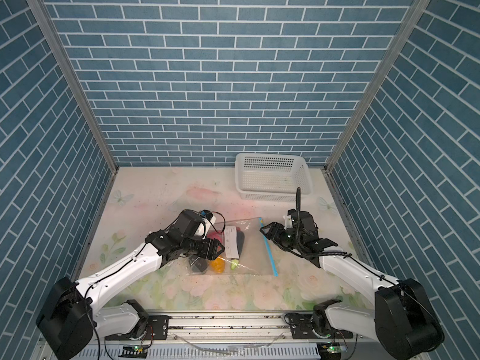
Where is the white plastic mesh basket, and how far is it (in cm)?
(266, 177), 118.9 cm
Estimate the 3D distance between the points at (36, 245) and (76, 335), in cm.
45.4
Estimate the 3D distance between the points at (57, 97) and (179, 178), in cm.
61.3
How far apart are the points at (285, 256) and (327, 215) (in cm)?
32.5
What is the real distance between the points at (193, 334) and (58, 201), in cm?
66.9
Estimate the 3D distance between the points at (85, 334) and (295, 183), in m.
1.027
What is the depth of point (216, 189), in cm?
116.0
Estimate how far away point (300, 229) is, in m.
0.684
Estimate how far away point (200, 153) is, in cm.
120.5
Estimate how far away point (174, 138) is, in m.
1.126
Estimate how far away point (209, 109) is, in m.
0.998
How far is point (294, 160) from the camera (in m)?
1.149
